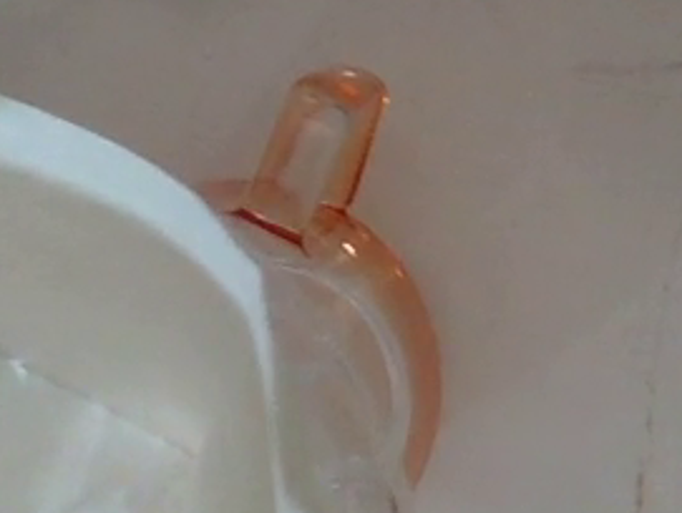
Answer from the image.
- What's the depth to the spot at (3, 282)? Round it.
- 11 cm
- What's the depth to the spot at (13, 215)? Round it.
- 10 cm
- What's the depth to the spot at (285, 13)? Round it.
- 27 cm
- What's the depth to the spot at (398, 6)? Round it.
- 26 cm
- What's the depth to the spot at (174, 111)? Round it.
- 27 cm
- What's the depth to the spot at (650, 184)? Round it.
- 26 cm
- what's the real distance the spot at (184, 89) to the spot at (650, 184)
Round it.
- 12 cm
